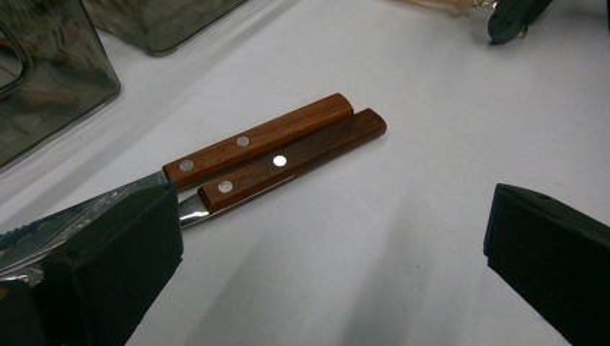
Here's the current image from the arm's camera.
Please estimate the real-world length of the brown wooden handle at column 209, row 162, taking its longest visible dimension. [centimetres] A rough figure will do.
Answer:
10
